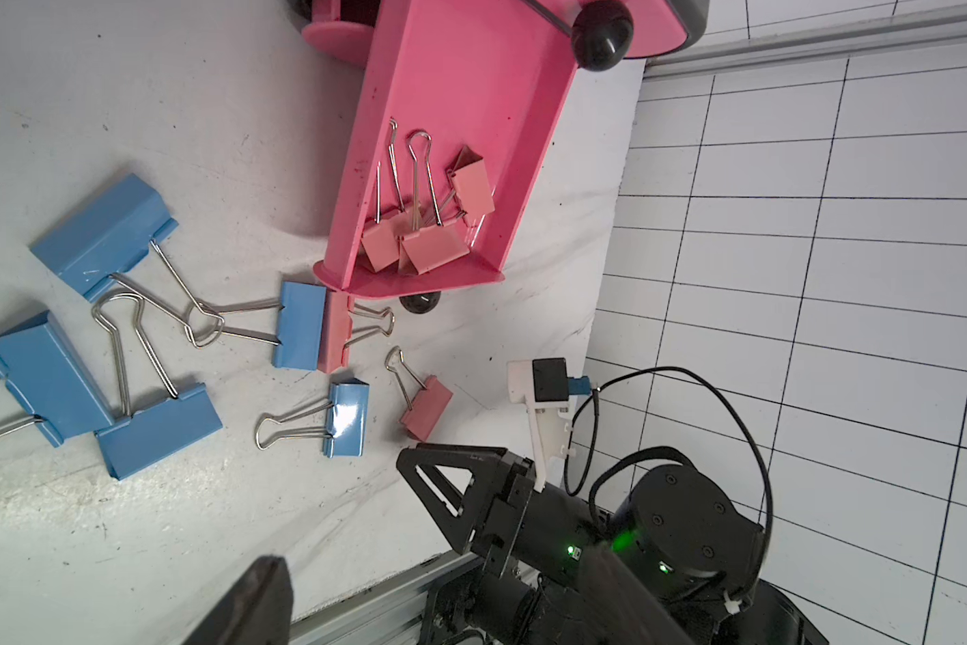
[request] Trimming the image from the bottom edge upward, which of the salmon-pink clip near (x=429, y=403) or the small blue clip near (x=96, y=246) stays visible longer?
[reply] the small blue clip
[request] If a tool must reach the small blue clip near (x=96, y=246) from the side facing the black knob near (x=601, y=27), is that left or right, from the camera's view?
[reply] right
[request] As seen from the camera, a string stretched from the gripper to the black knob would run in which direction, right or left?
[reply] right
[request] Which side of the small blue clip near (x=96, y=246) is the inner side, facing the salmon-pink clip near (x=429, y=403), in the image, left or right?
[reply] right
[request] If the items were numbered upward starting from the bottom of the picture, which of the small blue clip near (x=96, y=246) or the salmon-pink clip near (x=429, y=403) gets the larger number?
[reply] the small blue clip
